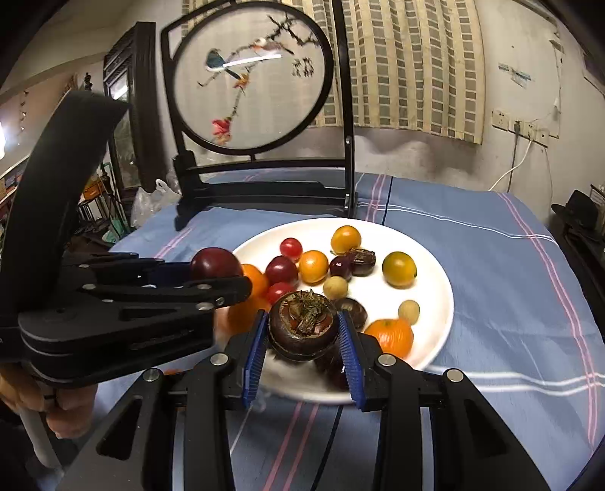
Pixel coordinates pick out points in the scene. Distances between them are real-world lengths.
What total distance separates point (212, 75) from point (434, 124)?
0.72 m

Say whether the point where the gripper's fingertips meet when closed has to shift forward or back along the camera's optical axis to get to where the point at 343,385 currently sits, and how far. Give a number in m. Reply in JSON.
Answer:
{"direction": "forward", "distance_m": 0.022}

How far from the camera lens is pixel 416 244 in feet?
0.88

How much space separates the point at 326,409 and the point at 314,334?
10.5 cm

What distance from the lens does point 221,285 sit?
0.442 ft

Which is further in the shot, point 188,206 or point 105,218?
point 105,218

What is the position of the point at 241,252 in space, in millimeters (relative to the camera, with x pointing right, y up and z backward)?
(-79, 6, -291)

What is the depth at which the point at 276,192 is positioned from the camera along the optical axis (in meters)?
0.41

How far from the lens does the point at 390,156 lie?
905 millimetres

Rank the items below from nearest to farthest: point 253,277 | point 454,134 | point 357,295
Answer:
point 253,277, point 357,295, point 454,134

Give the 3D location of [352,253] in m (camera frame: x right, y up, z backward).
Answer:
(0.058, 0.005, -0.272)

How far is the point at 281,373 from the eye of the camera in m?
0.18

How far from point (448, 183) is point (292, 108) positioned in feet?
2.85

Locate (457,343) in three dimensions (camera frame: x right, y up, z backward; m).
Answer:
(0.152, -0.085, -0.182)

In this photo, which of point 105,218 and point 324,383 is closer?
point 324,383

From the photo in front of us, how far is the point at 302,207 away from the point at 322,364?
1.091 feet

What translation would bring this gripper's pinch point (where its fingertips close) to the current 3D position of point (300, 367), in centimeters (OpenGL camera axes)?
(-0.4, -5.7, -5.2)

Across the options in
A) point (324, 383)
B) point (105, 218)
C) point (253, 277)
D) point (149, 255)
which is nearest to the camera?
point (324, 383)

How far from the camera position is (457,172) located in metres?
0.82

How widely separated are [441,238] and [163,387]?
15.13 inches

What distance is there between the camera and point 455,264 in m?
0.28

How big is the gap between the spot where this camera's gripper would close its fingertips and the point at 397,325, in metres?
0.09

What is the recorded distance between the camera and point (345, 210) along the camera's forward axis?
336 mm

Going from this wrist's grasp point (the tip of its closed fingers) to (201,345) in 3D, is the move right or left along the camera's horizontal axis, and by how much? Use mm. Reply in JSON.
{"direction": "left", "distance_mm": 43}

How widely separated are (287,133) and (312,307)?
12.95 inches

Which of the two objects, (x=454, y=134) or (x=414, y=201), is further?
(x=454, y=134)

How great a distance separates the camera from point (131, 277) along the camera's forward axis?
126mm
